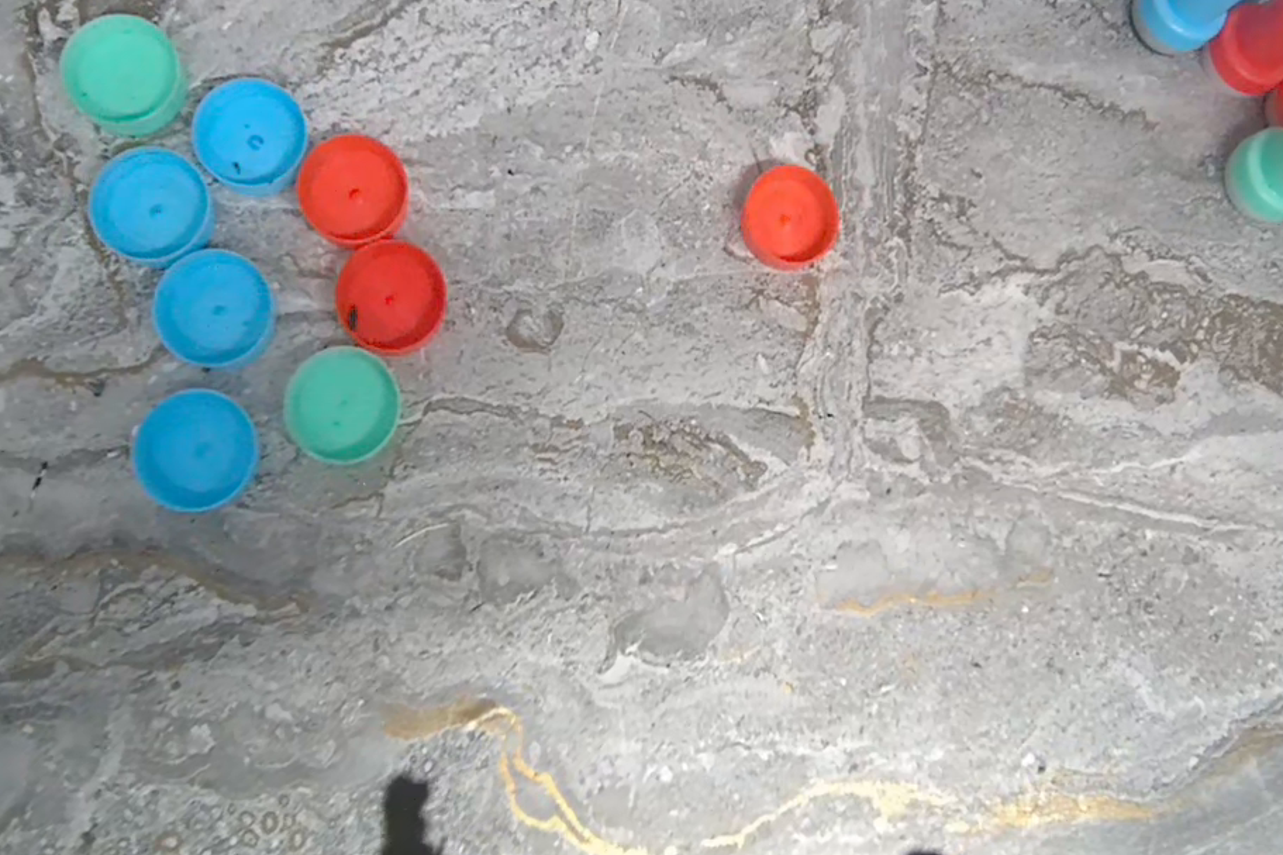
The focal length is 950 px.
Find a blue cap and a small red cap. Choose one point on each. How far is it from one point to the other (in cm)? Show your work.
Blue cap: at (193, 442), depth ≈ 21.9 cm
Small red cap: at (390, 278), depth ≈ 23.4 cm
Difference across the image ≈ 5.5 cm
Depth difference = 23.4 - 21.9 = 1.5 cm
Straight-line distance = sqrt(difference across the image^2 + depth difference^2) = sqrt(5.5^2 + 1.5^2) = 5.7 cm
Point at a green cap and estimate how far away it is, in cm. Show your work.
Position in the image: (119, 66)
Opposite edges: (79, 28), (173, 122)
Size in pixels = sqrt((173 - 79)^2 + (122 - 28)^2) = 133 px
Physical size ≈ 3.0 cm
Distance = focal length * physical size / size in pixels = 950 * 3.0 / 133 = 21.4 cm
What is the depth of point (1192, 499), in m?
0.274
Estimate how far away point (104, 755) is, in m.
0.210
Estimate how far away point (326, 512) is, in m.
0.227
